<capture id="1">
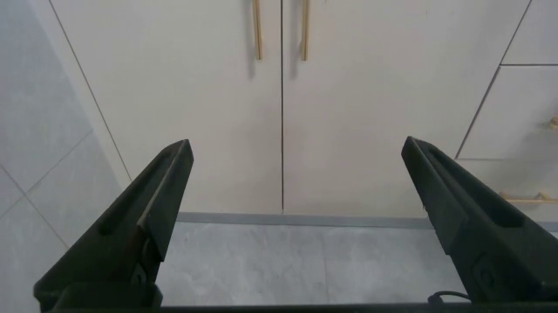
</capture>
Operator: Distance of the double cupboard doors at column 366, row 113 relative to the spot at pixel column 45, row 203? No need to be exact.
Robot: 652 mm
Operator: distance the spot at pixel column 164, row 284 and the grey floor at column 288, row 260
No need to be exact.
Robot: 337 mm
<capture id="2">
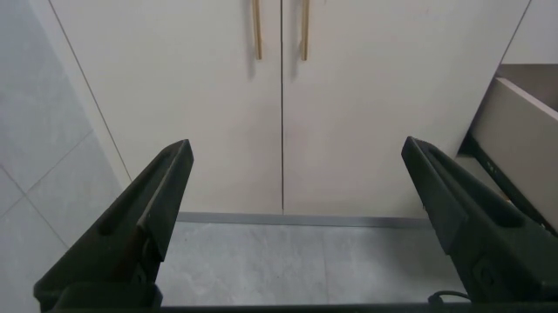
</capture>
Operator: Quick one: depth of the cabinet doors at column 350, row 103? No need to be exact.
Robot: 579 mm
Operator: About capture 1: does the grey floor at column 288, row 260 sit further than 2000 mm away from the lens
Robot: no
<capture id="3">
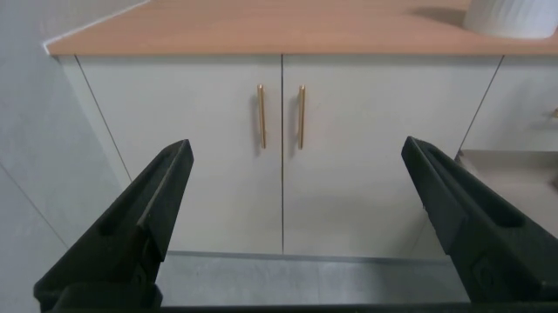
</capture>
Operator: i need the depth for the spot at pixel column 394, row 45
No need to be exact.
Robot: 490 mm
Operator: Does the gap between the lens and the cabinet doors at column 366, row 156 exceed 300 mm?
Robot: yes
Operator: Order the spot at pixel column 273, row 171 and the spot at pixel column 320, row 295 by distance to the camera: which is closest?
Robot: the spot at pixel column 273, row 171
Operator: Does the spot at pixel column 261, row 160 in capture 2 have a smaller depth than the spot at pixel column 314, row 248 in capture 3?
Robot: yes
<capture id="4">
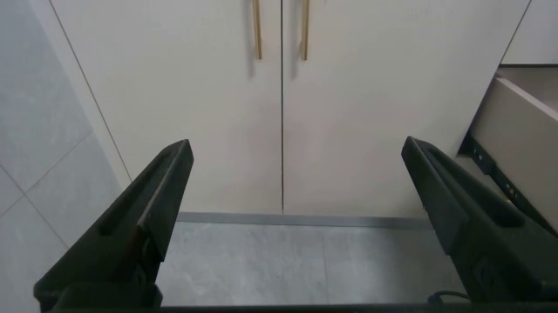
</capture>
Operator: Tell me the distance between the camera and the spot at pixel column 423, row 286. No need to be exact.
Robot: 747 mm
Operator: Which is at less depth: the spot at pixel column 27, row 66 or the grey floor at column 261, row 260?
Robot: the spot at pixel column 27, row 66
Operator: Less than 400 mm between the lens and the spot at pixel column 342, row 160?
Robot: no
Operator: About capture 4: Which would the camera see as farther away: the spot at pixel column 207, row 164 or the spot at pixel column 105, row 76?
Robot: the spot at pixel column 207, row 164
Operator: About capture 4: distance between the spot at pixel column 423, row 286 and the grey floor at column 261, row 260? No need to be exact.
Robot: 438 mm
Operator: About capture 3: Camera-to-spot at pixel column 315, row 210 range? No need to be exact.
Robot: 781 mm
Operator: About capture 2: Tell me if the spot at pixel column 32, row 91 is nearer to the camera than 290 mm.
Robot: no
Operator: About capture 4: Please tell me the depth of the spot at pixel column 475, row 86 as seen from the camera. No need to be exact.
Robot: 544 mm
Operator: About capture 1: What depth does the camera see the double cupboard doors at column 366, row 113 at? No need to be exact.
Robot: 591 mm
